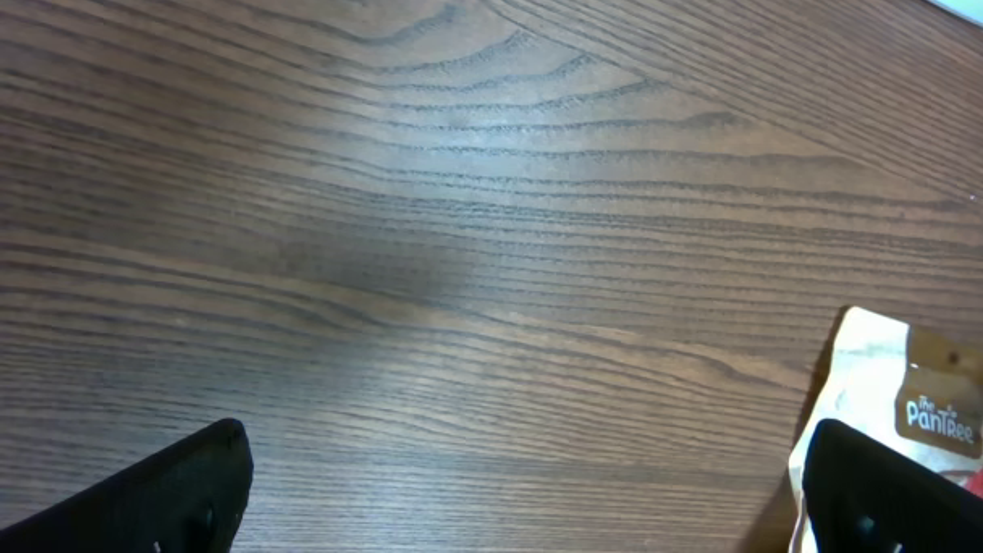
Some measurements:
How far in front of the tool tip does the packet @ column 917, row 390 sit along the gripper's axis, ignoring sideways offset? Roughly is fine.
0.21 meters
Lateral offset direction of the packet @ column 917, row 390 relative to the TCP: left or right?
Right
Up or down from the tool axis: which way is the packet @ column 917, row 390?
Down
